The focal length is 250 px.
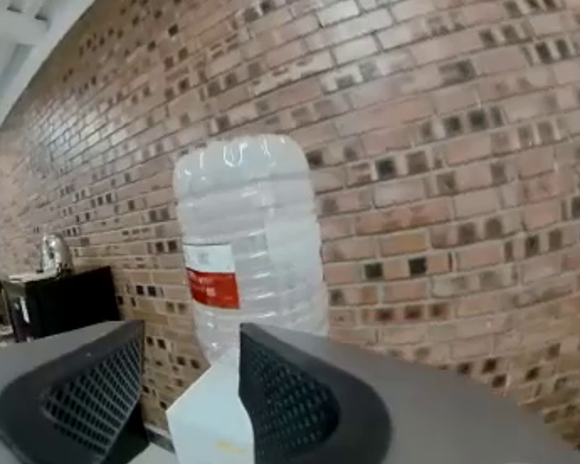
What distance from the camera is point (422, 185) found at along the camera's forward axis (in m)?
0.619

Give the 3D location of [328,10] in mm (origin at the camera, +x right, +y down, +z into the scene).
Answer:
(154, -578, 572)

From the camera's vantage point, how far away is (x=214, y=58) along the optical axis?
0.670 m

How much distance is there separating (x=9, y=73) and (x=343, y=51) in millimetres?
2842

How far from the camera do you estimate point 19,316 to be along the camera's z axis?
62.6 cm

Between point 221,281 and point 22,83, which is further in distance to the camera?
point 22,83

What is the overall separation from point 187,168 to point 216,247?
131 mm

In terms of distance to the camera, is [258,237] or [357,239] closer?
[258,237]

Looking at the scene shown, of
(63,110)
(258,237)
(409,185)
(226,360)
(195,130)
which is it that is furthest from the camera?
(63,110)

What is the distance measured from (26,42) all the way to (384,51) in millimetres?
2235

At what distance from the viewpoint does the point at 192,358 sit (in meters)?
0.901

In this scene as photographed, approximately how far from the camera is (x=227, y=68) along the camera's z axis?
66.9 cm

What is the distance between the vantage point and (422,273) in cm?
65.3

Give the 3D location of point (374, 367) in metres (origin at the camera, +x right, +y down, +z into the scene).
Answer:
(0.029, 0.043, 0.082)

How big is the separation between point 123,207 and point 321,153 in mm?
794

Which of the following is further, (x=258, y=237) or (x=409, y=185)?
(x=409, y=185)

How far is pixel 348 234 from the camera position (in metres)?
0.684

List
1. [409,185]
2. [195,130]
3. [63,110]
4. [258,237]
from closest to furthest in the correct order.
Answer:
[258,237]
[409,185]
[195,130]
[63,110]

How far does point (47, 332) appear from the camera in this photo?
2.050ft

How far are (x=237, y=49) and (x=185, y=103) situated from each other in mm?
246

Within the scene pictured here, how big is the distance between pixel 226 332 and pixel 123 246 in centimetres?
80.5

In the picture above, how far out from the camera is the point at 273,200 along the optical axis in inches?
14.14

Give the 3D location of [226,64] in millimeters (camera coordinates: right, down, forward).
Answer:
(-163, -514, 667)
